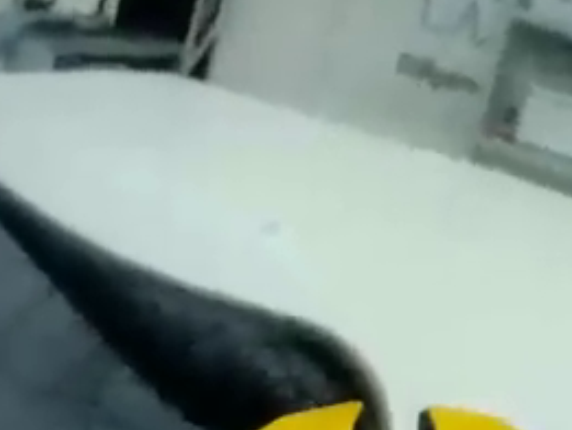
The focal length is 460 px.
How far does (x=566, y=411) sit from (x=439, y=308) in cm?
10.3

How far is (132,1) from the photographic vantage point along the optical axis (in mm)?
3370

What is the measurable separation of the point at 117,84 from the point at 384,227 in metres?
0.642

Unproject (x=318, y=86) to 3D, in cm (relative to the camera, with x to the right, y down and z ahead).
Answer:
(17.8, -74.3, 262.9)

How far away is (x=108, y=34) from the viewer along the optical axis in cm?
232.2

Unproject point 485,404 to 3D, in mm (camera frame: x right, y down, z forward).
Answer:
(88, 90, 188)

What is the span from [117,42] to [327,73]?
121.9cm

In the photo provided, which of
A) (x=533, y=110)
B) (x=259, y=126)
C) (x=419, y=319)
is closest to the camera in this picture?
(x=419, y=319)

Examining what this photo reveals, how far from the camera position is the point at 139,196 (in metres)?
0.345

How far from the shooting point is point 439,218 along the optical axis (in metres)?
0.443

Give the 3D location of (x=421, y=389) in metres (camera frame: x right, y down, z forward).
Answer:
(0.059, 0.080, 0.195)

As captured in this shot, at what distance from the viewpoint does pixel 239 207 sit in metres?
0.369

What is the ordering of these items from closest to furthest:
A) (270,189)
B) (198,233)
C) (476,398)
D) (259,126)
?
(476,398) → (198,233) → (270,189) → (259,126)

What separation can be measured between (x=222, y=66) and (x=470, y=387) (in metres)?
2.831

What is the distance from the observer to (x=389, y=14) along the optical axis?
7.802 feet

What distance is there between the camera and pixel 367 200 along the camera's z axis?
1.477 ft

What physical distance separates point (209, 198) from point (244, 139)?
23.2 centimetres

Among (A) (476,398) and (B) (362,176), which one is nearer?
(A) (476,398)

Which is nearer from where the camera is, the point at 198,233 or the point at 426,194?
the point at 198,233

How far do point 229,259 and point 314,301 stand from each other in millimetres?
61

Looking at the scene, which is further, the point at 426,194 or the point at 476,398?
the point at 426,194

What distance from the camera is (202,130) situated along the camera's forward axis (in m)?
0.593

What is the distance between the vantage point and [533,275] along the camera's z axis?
1.125 ft
